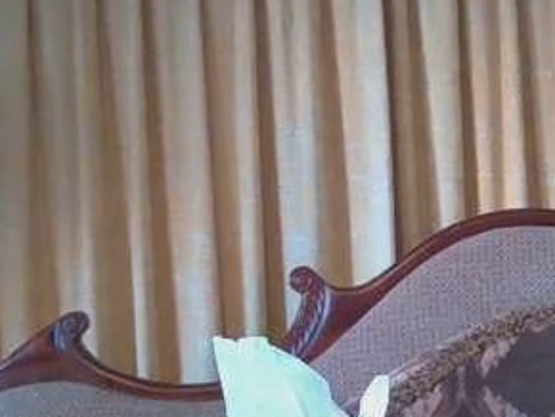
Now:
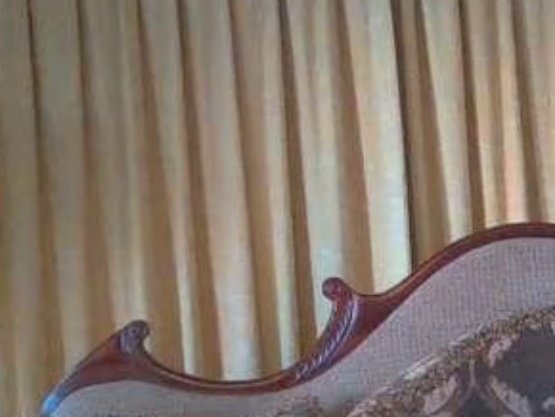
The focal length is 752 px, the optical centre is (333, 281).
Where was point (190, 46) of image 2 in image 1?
[152, 5]
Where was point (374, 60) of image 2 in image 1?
[358, 25]
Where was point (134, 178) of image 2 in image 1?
[86, 152]
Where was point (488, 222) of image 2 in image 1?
[483, 209]
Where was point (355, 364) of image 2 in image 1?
[325, 368]
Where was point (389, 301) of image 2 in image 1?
[367, 295]
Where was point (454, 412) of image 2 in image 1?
out of view
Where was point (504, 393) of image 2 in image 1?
[499, 407]
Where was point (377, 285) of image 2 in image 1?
[356, 278]
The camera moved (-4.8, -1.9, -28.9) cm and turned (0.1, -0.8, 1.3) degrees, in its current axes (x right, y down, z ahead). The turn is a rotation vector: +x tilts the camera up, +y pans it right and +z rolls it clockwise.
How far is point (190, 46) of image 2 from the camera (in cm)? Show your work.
Match in image 1: (152, 5)
Lens distortion: small
Without the rotation = (152, 5) rotated by (-0.1, 0.8, -1.3) degrees = (157, 11)
Parallax in y = 11 − 46 = -35 px
Pixels from centre = 11 − 281 = -270 px
Depth = (focal length × move down − pixels from centre × move ahead) / parallax = (752 × (-1.9) − (-270) × (-28.9)) / (-35) = (-1428.8 − 7803) / (-35) = -9231.8 / (-35) = 263.8 cm
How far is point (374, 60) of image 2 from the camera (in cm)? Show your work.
Match in image 1: (358, 25)
Lens distortion: small
Without the rotation = (358, 25) rotated by (-0.1, 0.8, -1.3) degrees = (363, 26)
Parallax in y = 26 − 60 = -34 px
Pixels from centre = 26 − 281 = -255 px
Depth = (focal length × move down − pixels from centre × move ahead) / parallax = (752 × (-1.9) − (-255) × (-28.9)) / (-34) = (-1428.8 − 7369.5) / (-34) = -8798.3 / (-34) = 258.8 cm
